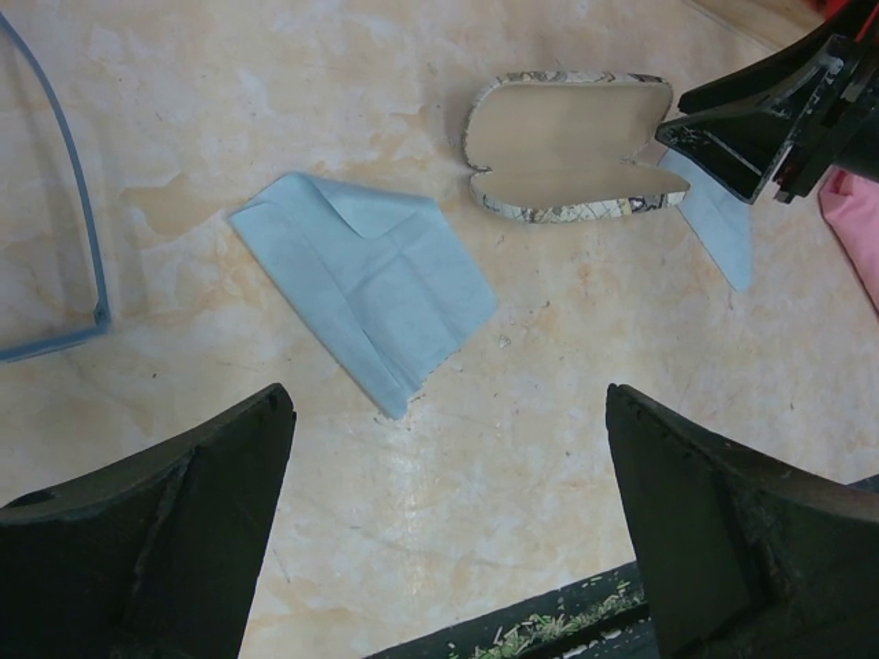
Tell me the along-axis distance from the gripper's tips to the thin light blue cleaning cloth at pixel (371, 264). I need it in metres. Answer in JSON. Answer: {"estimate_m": 0.142}
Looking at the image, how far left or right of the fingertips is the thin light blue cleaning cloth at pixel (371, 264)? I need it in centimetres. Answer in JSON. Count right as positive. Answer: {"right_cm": -4.5}
